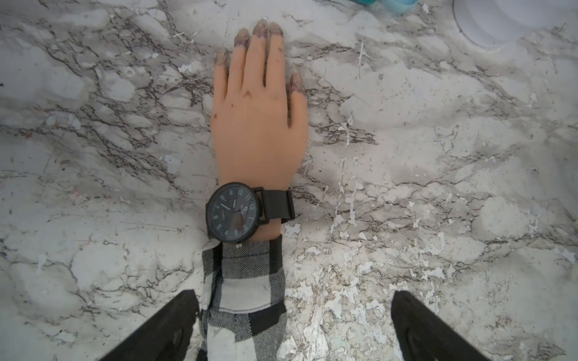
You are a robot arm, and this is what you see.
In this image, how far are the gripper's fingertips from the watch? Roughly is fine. Straight-line range from the fingertips to the watch: 67mm.
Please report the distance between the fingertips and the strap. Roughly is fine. The straight-line distance between the gripper tips and the strap is 71mm.
